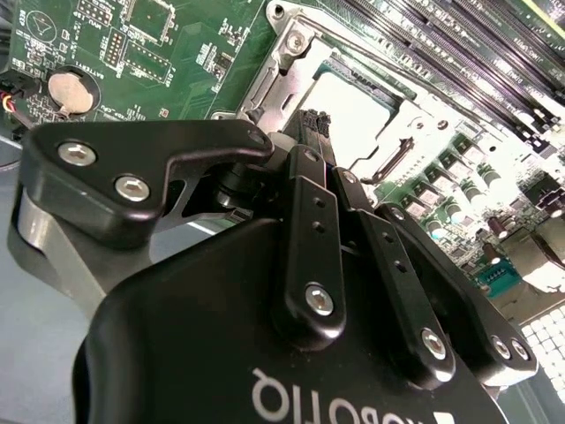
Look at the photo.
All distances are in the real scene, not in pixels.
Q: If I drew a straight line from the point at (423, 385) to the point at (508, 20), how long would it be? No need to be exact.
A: around 147 millimetres
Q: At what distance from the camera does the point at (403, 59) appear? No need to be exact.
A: around 153 millimetres
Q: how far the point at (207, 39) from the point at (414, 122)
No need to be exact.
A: around 102 millimetres
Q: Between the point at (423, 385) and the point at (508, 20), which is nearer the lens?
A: the point at (423, 385)
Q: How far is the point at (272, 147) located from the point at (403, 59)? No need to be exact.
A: around 78 millimetres
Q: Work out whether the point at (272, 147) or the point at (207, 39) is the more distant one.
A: the point at (207, 39)
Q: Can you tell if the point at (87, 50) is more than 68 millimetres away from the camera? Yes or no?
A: yes
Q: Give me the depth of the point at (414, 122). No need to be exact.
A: around 166 millimetres
